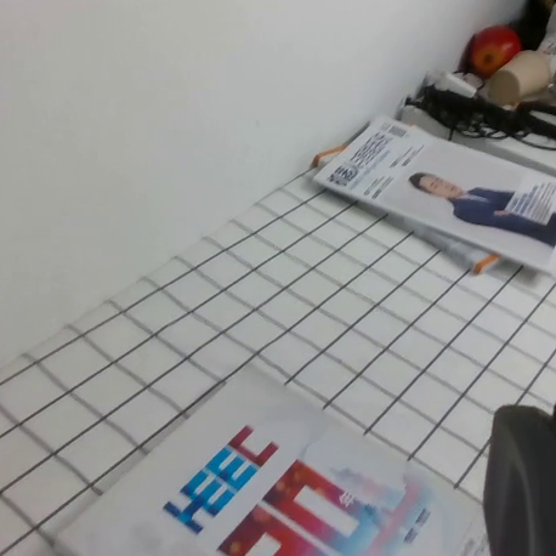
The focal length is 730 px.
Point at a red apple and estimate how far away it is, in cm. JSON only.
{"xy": [493, 49], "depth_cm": 120.2}
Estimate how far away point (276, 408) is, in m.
0.631
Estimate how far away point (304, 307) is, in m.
0.749
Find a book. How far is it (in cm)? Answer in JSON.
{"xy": [276, 494], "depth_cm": 55.8}
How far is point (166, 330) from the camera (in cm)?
69.3
